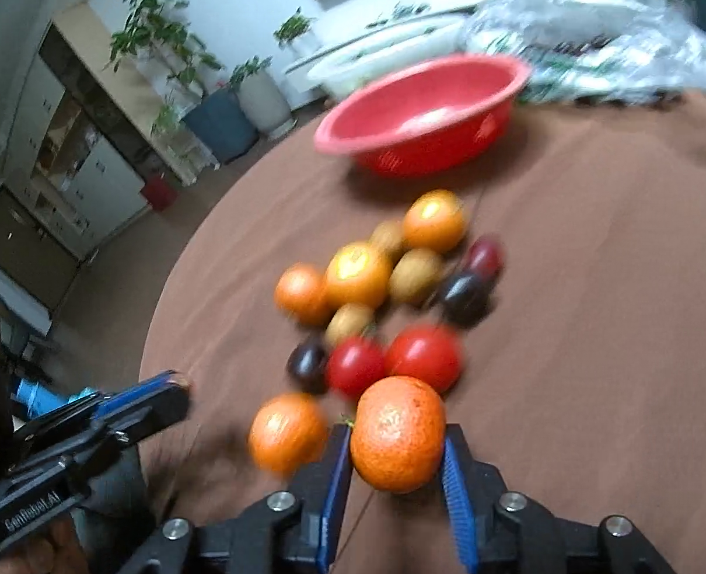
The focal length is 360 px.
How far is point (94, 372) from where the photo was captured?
1769 mm

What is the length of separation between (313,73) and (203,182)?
250.0 cm

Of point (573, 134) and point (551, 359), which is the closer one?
point (551, 359)

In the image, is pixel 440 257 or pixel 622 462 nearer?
pixel 622 462

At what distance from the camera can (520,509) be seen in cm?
6.5

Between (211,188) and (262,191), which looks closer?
(262,191)

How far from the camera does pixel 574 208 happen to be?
0.619 ft

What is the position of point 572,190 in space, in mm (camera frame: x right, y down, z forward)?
(141, -70, 199)

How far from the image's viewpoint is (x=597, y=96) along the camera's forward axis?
0.794ft

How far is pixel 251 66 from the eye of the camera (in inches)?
75.53

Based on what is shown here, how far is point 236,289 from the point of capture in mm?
308

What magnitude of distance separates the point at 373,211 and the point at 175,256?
6.411 feet

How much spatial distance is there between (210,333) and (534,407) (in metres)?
0.26

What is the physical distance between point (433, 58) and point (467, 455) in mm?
421

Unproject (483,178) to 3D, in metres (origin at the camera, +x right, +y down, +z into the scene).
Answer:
(0.094, -0.083, 0.246)

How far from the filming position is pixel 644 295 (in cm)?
13.4

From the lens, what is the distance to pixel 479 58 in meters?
0.28

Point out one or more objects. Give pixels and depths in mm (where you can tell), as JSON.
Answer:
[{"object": "crumpled plastic bag", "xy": [627, 38]}, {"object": "red bowl", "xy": [422, 114], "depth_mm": 347}]
